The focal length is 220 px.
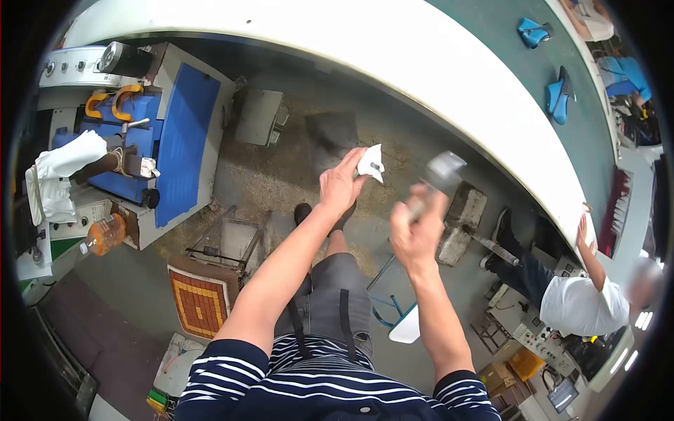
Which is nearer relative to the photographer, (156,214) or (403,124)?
(156,214)

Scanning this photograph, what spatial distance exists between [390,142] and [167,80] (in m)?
1.087

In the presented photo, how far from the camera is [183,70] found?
426 millimetres

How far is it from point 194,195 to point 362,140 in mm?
874

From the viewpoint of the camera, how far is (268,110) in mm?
840

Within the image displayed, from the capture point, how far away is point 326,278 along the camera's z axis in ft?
2.397

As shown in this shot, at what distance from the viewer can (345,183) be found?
16.61 inches

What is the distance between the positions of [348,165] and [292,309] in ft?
1.261

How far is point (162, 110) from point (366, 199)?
1.050 m

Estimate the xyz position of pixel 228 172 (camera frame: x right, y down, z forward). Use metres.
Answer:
(-0.608, -0.199, 1.047)

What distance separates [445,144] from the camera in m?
1.154

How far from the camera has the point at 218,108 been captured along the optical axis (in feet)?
2.574

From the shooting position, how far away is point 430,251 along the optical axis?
28.4 centimetres

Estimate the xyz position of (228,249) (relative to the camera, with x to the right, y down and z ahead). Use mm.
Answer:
(-561, 201, 958)

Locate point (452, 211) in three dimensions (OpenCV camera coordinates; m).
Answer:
(0.722, 0.013, 1.265)

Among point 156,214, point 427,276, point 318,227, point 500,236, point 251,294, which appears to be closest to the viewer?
point 251,294

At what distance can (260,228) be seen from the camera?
3.018ft

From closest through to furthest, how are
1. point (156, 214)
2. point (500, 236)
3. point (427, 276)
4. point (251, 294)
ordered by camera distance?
point (251, 294) < point (427, 276) < point (156, 214) < point (500, 236)

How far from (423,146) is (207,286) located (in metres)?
1.242

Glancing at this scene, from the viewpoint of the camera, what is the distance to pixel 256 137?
0.875 metres

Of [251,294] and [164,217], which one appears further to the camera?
[164,217]

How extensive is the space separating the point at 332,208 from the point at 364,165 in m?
0.108
